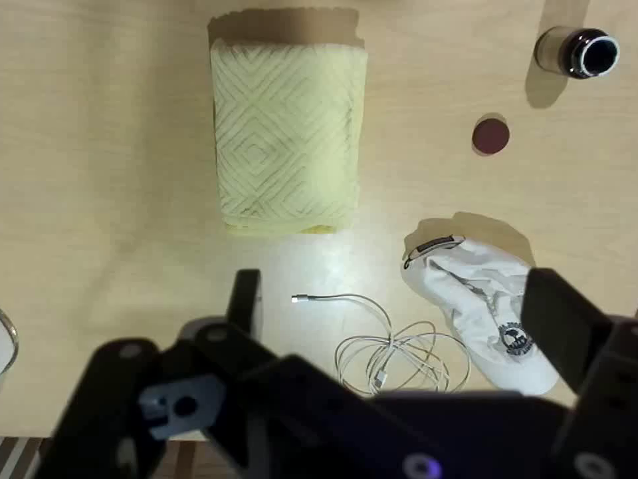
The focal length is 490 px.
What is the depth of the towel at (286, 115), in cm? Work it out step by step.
Physical span ≈ 21.4 cm
Endpoints: (281, 234), (289, 44)
Apparent span = sqrt((289 - 281)^2 + (234 - 44)^2) = 190 px
Distance = focal length * physical span / apparent span = 490 * 21.4 / 190 = 55.2 cm
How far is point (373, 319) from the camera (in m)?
0.677
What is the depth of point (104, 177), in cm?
57.8
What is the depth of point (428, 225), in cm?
61.8
